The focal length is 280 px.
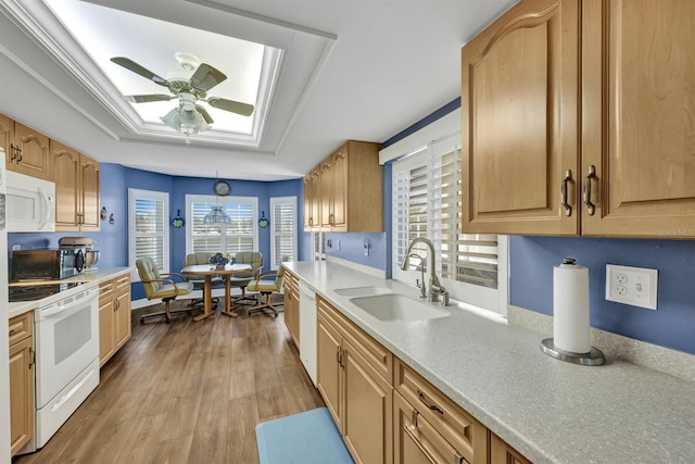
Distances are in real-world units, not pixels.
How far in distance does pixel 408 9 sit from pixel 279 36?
0.58m

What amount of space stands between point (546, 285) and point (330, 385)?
140 centimetres

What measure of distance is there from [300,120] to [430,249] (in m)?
1.39

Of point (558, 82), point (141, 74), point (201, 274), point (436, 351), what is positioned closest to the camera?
point (558, 82)

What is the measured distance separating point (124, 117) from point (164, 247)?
343 centimetres

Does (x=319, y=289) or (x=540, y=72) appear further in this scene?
(x=319, y=289)

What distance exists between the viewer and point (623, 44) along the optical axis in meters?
0.68

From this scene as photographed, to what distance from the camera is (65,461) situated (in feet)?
5.27

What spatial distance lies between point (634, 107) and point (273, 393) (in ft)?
8.61

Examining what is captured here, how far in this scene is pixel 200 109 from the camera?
2104 millimetres

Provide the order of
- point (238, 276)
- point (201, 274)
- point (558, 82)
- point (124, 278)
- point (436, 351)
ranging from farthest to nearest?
1. point (238, 276)
2. point (201, 274)
3. point (124, 278)
4. point (436, 351)
5. point (558, 82)

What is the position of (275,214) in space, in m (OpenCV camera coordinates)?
(-1.55, -0.37, 5.96)

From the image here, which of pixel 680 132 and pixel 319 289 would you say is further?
pixel 319 289

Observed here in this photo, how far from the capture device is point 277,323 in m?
4.02

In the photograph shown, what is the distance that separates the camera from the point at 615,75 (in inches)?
27.4

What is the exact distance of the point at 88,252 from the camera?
9.80 feet

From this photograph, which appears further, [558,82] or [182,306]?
[182,306]

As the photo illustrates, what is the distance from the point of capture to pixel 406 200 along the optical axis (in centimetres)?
239

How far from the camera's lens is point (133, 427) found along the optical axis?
1.88 metres

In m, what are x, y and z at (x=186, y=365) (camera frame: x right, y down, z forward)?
(-1.60, 1.32, 2.75)

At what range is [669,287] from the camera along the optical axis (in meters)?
0.83

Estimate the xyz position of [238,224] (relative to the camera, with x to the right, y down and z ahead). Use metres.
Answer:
(-2.28, -0.16, 5.80)

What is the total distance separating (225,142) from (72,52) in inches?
57.1
